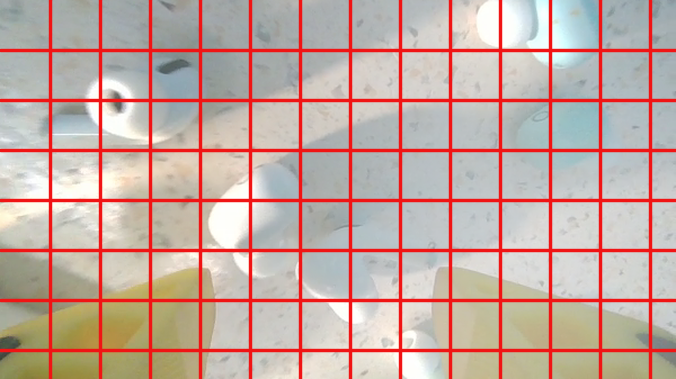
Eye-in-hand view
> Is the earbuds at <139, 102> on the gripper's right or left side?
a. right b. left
b
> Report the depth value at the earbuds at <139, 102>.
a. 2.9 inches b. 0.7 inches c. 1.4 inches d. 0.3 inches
a
